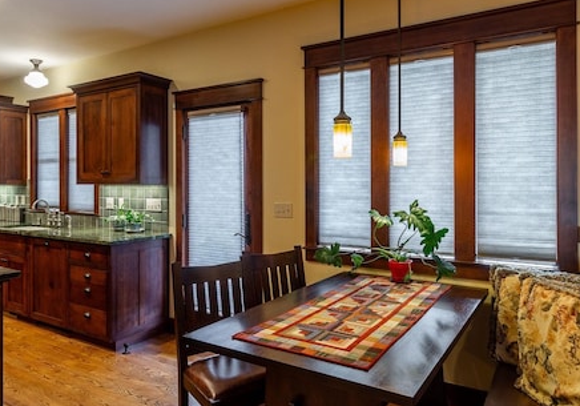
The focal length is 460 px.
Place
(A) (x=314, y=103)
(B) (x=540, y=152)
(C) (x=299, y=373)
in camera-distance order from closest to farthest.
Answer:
(C) (x=299, y=373) → (B) (x=540, y=152) → (A) (x=314, y=103)

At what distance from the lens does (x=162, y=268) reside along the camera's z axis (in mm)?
4141

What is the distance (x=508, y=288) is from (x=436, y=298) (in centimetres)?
34

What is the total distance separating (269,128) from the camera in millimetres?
3628

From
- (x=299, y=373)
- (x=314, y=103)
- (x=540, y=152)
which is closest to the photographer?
(x=299, y=373)

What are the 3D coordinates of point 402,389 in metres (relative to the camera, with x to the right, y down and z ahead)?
(0.32, 0.54, 1.39)

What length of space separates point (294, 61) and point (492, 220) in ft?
5.79

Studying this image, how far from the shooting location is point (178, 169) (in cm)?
413

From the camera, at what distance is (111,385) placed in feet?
9.95

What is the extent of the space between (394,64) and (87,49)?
9.98 feet

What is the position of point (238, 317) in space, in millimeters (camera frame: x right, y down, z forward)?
(-232, 507, 2032)

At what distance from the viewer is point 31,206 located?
523cm

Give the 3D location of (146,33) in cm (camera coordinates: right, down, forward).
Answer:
(-129, -152, 398)

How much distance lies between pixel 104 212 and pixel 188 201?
3.67 ft

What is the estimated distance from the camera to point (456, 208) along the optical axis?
9.81ft

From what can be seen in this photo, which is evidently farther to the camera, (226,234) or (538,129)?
(226,234)

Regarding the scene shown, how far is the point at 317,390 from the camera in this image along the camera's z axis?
166cm

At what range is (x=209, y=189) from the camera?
4010mm

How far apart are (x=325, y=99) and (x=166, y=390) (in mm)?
2316

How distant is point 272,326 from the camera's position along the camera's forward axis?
1881 mm

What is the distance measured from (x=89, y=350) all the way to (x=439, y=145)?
3.09 metres

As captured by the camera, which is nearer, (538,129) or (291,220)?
(538,129)

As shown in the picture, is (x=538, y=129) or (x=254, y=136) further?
(x=254, y=136)
